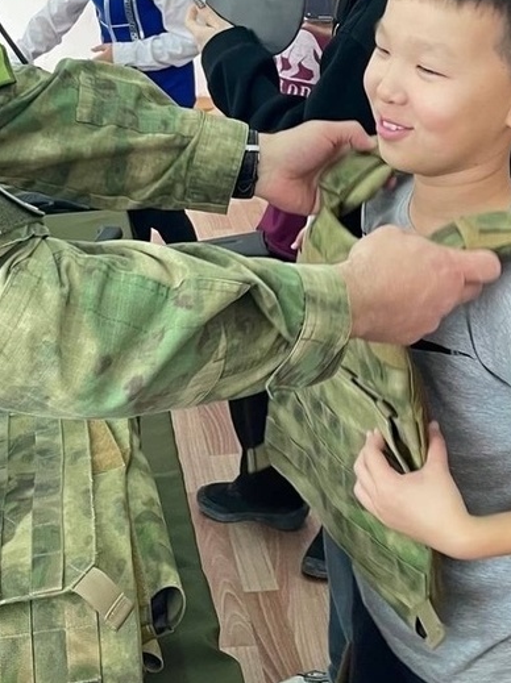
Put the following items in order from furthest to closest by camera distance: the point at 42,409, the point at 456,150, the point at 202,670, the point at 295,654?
the point at 295,654
the point at 202,670
the point at 456,150
the point at 42,409

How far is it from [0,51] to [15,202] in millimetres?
504

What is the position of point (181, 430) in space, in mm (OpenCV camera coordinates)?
(-193, 230, 2673)

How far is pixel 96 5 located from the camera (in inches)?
118

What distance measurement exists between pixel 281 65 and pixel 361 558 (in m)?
1.27

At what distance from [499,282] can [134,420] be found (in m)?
0.67

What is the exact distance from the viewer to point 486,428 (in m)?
0.92

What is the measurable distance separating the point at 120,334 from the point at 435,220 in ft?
1.19

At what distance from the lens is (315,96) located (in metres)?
1.28

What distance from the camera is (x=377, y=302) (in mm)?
781

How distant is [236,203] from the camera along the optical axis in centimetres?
436

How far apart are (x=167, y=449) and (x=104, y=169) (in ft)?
1.45

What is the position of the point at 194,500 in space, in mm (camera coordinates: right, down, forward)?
(-140, 361, 2364)

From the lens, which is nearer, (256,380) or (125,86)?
(256,380)

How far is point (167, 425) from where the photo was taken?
1.58m

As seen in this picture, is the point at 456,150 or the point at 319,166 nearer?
the point at 456,150

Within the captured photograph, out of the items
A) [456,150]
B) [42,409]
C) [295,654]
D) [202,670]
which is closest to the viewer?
[42,409]

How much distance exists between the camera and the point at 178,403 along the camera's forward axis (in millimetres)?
766

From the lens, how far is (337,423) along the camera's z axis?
989 mm

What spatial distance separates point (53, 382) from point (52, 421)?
19.1 inches

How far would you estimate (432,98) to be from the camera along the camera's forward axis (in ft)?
2.83

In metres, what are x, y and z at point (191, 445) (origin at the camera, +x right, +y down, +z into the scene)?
(-0.16, 0.26, 2.61)
